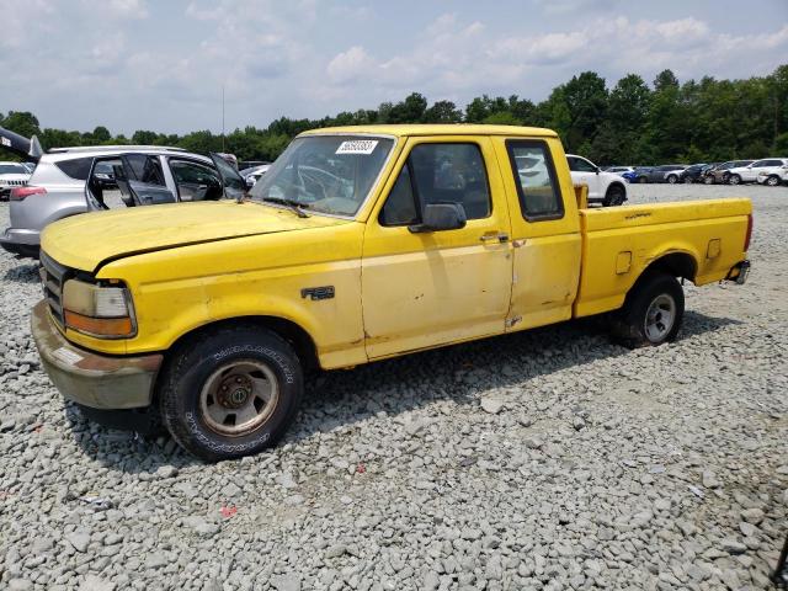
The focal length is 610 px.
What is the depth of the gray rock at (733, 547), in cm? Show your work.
Opposite edges: (720, 544), (747, 548)
Actual size: about 13.8 cm
Apparent size = sqrt((747 - 720)^2 + (548 - 544)^2) = 27 px
Distance from the camera = focal length * actual size / apparent size = 610 * 13.8 / 27 = 311.8 cm
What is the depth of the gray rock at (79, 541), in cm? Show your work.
Opposite edges: (66, 538), (90, 538)
Actual size: about 12.2 cm
Apparent size = 90 - 66 = 24 px
Distance from the camera = focal length * actual size / apparent size = 610 * 12.2 / 24 = 310.1 cm
